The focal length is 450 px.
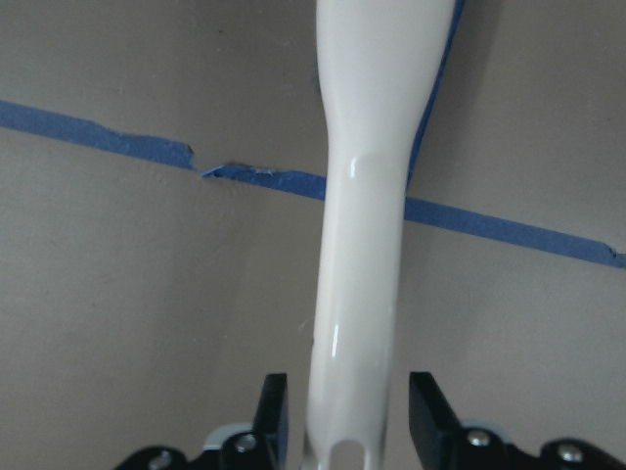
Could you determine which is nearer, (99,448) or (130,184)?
(130,184)

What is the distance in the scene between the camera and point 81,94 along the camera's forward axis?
0.560 feet

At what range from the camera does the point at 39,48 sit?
0.541ft

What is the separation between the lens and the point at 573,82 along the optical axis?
0.593ft

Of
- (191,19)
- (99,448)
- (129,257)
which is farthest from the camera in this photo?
(99,448)

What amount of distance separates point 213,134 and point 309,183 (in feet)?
0.140

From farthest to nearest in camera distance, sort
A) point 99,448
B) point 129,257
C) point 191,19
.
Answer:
point 99,448, point 129,257, point 191,19

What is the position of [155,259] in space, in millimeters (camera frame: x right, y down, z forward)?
(-68, 10, 193)

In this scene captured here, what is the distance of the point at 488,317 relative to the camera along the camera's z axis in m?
0.212

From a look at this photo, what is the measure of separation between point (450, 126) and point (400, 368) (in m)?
0.114

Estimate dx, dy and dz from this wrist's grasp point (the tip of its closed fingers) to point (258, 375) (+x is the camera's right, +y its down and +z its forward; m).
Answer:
(-0.038, 0.008, 0.053)

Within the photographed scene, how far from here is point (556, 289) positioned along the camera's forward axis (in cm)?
21.0

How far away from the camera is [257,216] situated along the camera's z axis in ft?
0.623

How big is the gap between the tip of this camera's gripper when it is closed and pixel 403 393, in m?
0.072

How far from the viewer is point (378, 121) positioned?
5.23 inches

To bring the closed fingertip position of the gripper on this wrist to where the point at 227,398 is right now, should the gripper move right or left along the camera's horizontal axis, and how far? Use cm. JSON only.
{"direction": "left", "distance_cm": 5.4}

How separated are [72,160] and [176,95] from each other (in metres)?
0.049

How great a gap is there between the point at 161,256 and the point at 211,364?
0.057m

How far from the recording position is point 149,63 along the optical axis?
0.555 ft

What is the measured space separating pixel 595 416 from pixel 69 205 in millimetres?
272

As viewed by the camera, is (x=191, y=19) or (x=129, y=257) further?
(x=129, y=257)

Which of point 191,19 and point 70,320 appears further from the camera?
point 70,320

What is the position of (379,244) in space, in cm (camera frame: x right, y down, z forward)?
(1.9, 0.2, 13.3)

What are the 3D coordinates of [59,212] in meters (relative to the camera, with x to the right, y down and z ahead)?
(-0.104, -0.010, 0.184)

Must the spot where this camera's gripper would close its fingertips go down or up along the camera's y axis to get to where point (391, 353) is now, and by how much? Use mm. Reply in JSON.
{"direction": "up", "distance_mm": 22}

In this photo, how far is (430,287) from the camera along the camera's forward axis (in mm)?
205

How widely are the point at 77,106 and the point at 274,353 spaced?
0.433ft
